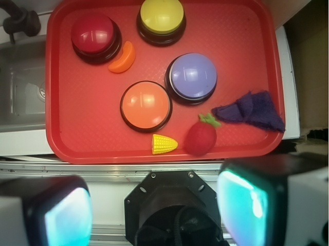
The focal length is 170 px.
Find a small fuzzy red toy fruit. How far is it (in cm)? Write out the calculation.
Pixel: (200, 137)
Edges: (192, 155), (208, 124)
Span in the image = sqrt((208 - 192)^2 + (155 - 124)^2) = 35 px
True span ≈ 5.4 cm
Depth = focal length * true span / span in the image = 170 * 5.4 / 35 = 26.2 cm
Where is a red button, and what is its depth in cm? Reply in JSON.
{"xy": [93, 33], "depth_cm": 26.0}
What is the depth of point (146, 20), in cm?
27.2
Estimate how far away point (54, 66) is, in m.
0.283
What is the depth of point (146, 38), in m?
0.291
